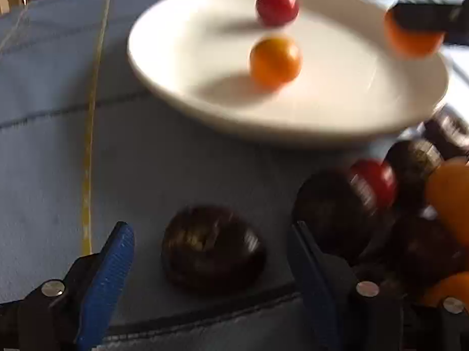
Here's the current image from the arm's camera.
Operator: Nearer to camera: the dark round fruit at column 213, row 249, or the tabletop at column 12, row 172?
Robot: dark round fruit
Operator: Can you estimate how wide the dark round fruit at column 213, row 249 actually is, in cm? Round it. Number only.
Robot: 4
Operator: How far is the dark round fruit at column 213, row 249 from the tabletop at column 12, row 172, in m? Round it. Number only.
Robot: 0.15
